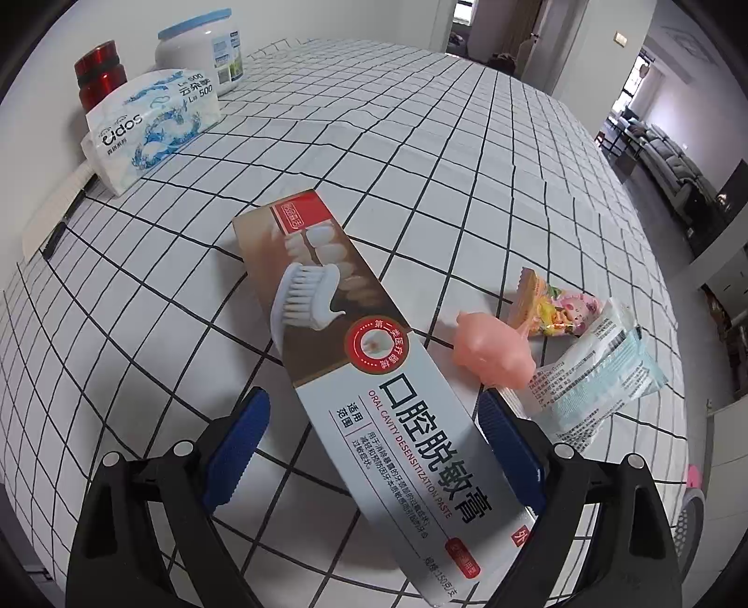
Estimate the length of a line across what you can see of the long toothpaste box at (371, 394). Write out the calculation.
True span ≈ 5.1 cm
Edges: (315, 430), (431, 358)
Apparent span = √((431 − 315)² + (430 − 358)²) = 137 px
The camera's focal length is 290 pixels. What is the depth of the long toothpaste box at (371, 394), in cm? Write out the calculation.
Depth = focal length × true span / apparent span = 290 × 5.1 / 137 = 10.8 cm
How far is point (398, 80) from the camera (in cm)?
36.3
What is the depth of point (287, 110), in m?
0.28
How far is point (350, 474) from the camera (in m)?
0.09
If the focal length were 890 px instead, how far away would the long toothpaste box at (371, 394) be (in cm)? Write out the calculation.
Depth = focal length × true span / apparent span = 890 × 5.1 / 137 = 33.1 cm
